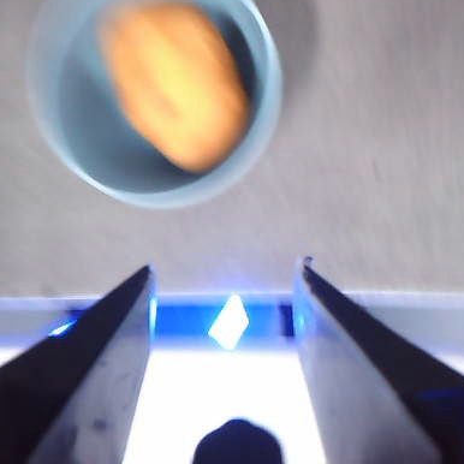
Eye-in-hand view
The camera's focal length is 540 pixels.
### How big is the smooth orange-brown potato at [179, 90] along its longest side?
About 8.9 centimetres

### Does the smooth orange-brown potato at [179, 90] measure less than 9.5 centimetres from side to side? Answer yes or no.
Yes

